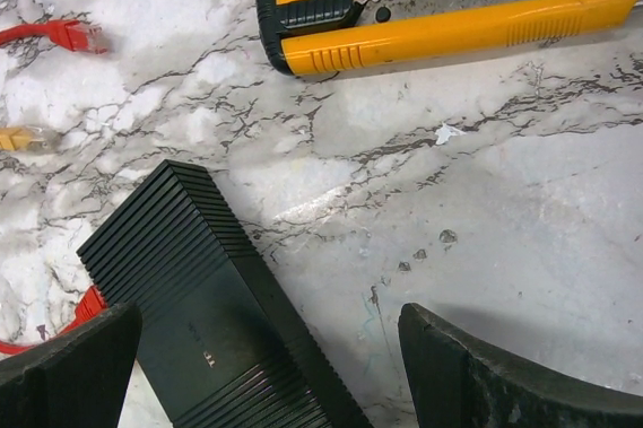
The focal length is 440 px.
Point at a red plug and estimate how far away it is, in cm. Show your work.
Location: (71, 34)
Edge pixels: (48, 32), (107, 39)
Apparent span = √((107 − 48)² + (39 − 32)²) = 59 px
True span ≈ 3.2 cm
Depth = focal length × true span ÷ apparent span = 440 × 3.2 ÷ 59 = 23.9 cm
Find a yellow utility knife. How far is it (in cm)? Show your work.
Location: (320, 27)
Edge pixels: (260, 29), (607, 29)
Apparent span = 607 − 260 = 347 px
True span ≈ 11.7 cm
Depth = focal length × true span ÷ apparent span = 440 × 11.7 ÷ 347 = 14.8 cm
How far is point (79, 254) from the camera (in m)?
0.20
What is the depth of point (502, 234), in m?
0.15
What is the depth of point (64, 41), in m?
0.23
